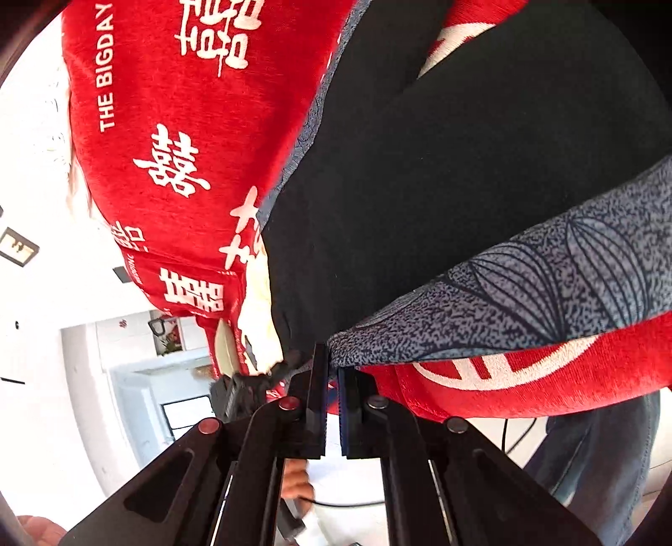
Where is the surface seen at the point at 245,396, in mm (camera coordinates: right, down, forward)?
(-83, 107, 227)

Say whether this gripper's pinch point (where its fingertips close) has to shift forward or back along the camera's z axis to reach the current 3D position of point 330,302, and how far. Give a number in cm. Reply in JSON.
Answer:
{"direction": "forward", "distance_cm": 14.2}

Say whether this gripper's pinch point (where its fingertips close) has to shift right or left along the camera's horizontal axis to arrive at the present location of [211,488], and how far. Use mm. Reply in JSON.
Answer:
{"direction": "left", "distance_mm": 33}

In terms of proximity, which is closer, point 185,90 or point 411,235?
point 411,235

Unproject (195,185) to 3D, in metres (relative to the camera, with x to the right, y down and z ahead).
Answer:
(-0.303, -0.227, 0.497)

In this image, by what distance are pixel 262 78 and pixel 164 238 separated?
60.5 cm

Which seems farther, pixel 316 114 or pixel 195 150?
pixel 195 150

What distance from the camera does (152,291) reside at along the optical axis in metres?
1.075

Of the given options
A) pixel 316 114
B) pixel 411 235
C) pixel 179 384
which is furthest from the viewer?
pixel 179 384

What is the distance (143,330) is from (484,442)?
10.979 feet

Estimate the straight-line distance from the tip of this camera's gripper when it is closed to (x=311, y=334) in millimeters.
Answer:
190

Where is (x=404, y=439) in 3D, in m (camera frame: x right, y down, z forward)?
(0.021, 0.043, 0.062)

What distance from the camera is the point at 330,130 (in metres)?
0.245

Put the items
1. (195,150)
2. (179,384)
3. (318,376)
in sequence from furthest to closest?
(179,384) → (195,150) → (318,376)

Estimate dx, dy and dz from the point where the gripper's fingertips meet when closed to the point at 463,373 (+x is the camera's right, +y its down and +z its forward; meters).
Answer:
(0.095, 0.027, 0.034)

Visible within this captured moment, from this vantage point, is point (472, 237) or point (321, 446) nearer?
point (321, 446)

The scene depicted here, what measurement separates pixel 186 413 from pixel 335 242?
4586 millimetres

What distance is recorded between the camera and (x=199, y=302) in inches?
48.48

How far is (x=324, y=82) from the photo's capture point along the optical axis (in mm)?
262

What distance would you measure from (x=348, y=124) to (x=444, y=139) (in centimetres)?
13.0

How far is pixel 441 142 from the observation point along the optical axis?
0.119 metres

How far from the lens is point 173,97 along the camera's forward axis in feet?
1.012

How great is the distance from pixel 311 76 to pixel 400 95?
0.866ft

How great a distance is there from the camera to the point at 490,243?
0.106 metres

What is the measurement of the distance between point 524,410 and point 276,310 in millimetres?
374

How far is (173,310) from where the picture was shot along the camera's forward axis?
1324mm

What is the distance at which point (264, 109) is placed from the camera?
352mm
